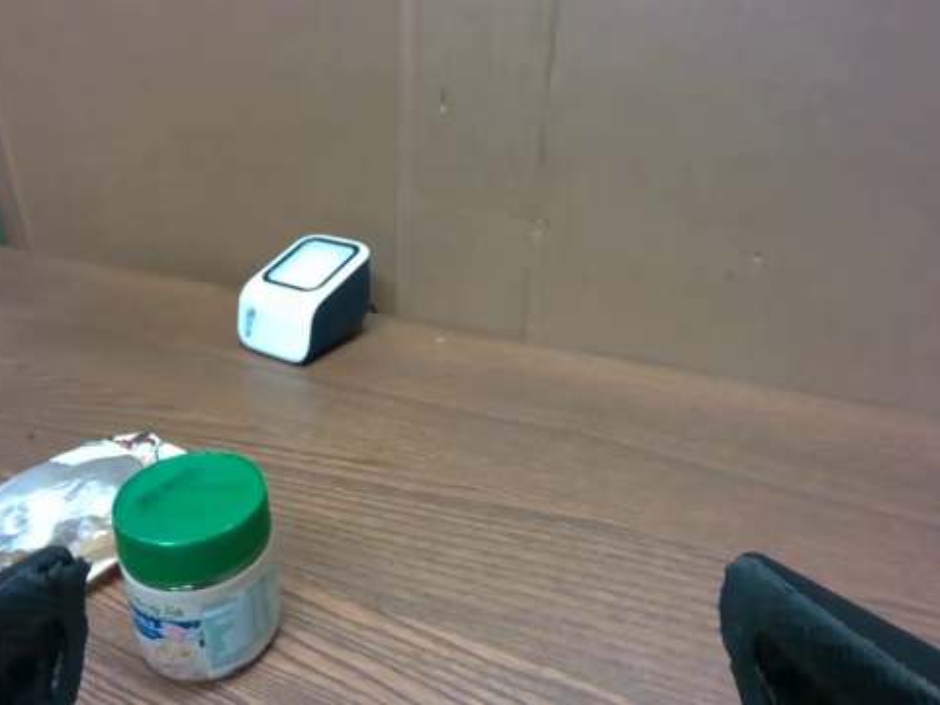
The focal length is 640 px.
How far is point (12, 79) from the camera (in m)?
0.86
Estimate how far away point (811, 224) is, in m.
0.51
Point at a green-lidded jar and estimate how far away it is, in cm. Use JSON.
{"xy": [192, 517], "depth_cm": 26.5}
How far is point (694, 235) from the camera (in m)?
0.55
